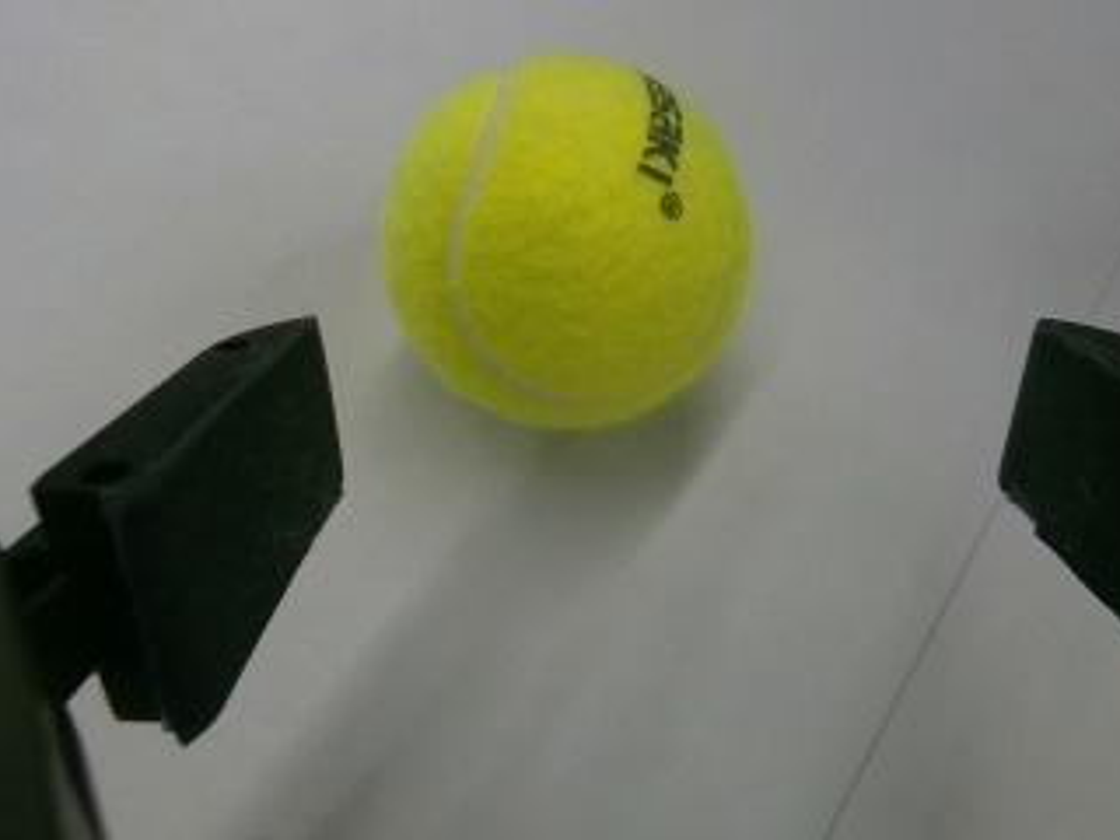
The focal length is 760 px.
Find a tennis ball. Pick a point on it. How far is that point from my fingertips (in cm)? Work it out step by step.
Where the fingertips would meet: at (656, 387), depth ≈ 10.8 cm
Tennis ball: at (568, 232), depth ≈ 10.8 cm
Ahead = object depth − fingertip depth = 10.8 − 10.8 = 0.0 cm
Right of the fingertips ≈ -1.2 cm
Down from the fingertips ≈ -2.2 cm
Total distance = √(ahead² + right² + down²) = √(0.0² + (-1.2)² + (-2.2)²) = 2.5 cm
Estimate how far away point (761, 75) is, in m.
0.228
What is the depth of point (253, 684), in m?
0.123
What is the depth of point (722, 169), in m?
0.123
